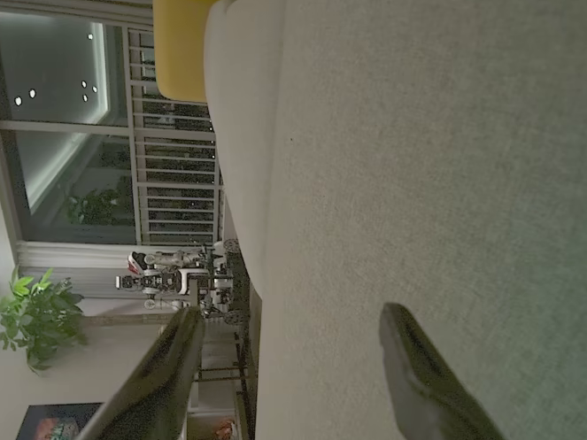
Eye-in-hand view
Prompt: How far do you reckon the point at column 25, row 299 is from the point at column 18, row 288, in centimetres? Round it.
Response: Approximately 20 centimetres.

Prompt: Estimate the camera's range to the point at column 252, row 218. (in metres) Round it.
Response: It's roughly 0.77 metres from the lens.

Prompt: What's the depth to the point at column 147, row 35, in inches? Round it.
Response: Roughly 142 inches.

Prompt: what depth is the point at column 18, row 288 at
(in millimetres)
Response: 3705 millimetres.

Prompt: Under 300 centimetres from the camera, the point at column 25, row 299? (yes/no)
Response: No

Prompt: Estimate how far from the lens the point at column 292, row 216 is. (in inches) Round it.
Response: It's about 12 inches away.

